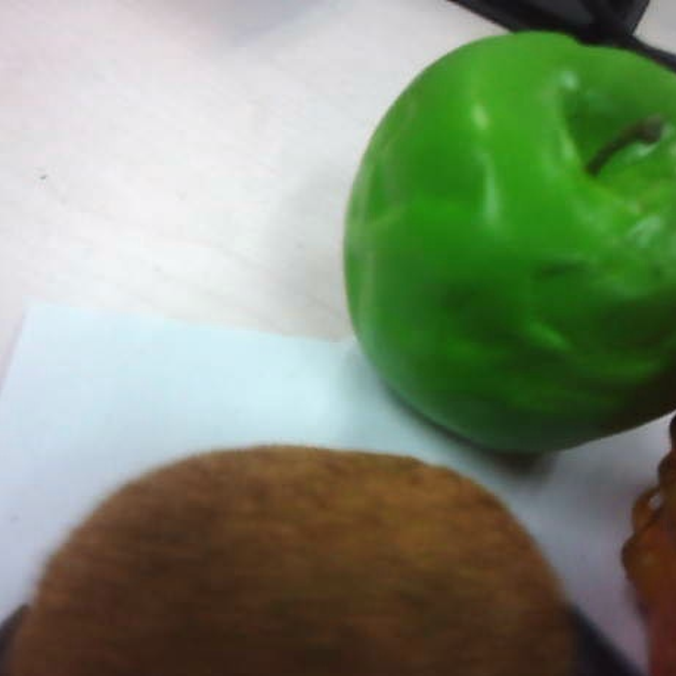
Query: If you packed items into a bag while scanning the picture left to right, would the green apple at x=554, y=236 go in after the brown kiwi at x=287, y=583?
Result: yes
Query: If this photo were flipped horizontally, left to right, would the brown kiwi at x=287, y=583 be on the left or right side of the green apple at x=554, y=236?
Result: right
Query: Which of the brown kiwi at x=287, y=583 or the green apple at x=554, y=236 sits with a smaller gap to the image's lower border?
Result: the brown kiwi
